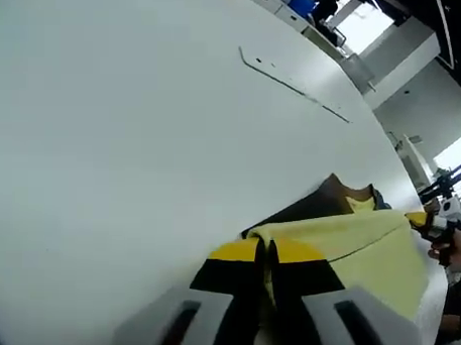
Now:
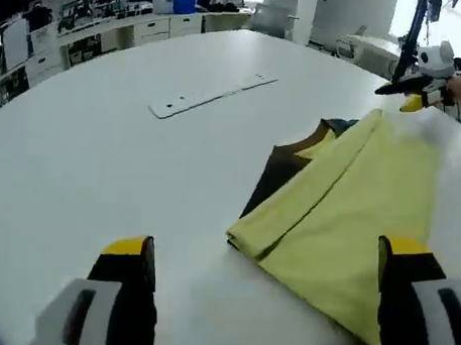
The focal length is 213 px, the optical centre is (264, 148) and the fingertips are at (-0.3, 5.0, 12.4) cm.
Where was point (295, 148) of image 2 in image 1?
[345, 191]
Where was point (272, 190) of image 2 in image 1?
[312, 214]
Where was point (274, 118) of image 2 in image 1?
[335, 150]
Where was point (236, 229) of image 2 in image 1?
[267, 231]
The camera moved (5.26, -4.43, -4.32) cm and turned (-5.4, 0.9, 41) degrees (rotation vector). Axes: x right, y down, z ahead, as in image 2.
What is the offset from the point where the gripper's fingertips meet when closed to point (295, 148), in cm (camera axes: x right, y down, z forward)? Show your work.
Same point in image 1: (345, 191)
Lens distortion: too large to triangulate
Depth ≈ 28.3 cm
Right of the camera = (x − centre x) × depth ÷ focal length = (295 − 264) × 28.3 ÷ 213 = 4.1 cm
Down from the camera = (y − centre y) × depth ÷ focal length = (148 − 148) × 28.3 ÷ 213 = 0.0 cm
Offset = (right, down, depth) − fingertips = (4.1, 0.0, 28.3) − (-0.3, 5.0, 12.4) = (4.4, -5.0, 15.9) cm
If I closed now, would that point be between the fingertips? no
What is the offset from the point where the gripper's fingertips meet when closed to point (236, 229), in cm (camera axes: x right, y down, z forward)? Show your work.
Same point in image 1: (267, 231)
Lens distortion: small
Without the rotation = (267, 231) rotated by (5.4, -0.9, -41) degrees = (309, 190)
Parallax in x = 309 − 236 = 73 px
Pixels from centre = 309 − 264 = 45 px
Depth = (focal length × move right − pixels from centre × move ahead) ÷ parallax = (213 × 5.26 − 45 × (-4.32)) ÷ 73 = (1120.38 − (-194.4)) ÷ 73 = 1314.78 ÷ 73 = 18.0 cm
Right of the camera ≈ -2.5 cm
Down from the camera ≈ 7.2 cm
Offset = (right, down, depth) − fingertips = (-2.5, 7.2, 18.0) − (-0.3, 5.0, 12.4) = (-2.2, 2.2, 5.6) cm
If I closed now, would that point be between the fingertips? no
